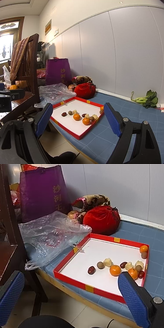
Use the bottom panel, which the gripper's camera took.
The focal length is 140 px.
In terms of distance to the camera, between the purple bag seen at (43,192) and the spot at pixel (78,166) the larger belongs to the spot at pixel (78,166).
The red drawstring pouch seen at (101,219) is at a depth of 58.9 cm.
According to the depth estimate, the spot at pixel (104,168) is 64.1 cm from the camera.
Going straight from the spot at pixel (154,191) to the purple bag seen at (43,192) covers 54.6 cm.
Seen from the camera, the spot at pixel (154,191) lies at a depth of 55.4 cm.
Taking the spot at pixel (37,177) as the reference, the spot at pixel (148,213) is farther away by 11.9 cm.
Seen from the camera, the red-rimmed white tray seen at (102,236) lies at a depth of 56.9 cm.
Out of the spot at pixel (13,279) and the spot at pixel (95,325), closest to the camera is the spot at pixel (13,279).
